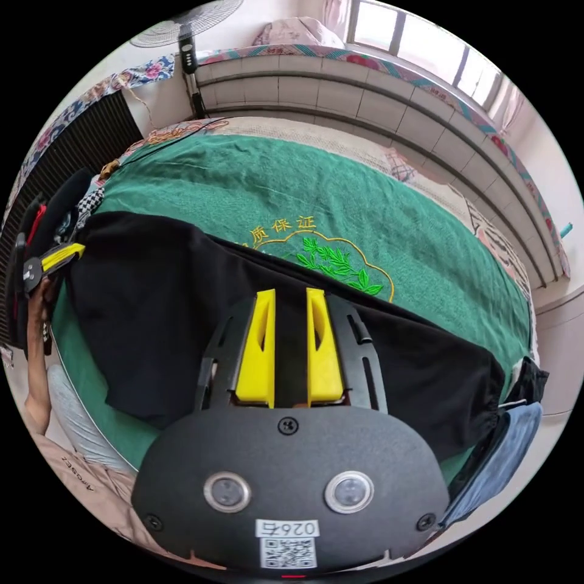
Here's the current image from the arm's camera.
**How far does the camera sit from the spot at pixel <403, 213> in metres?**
0.272

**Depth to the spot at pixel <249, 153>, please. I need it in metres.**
0.302

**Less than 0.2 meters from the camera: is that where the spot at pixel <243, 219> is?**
No.

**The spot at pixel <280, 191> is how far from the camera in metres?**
0.276

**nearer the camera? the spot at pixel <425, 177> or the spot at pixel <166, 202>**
spot at pixel <166, 202>

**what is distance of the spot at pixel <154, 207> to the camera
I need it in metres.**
0.278

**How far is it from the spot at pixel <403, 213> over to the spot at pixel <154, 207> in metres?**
0.531

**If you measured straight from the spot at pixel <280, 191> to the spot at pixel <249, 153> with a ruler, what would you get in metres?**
0.160

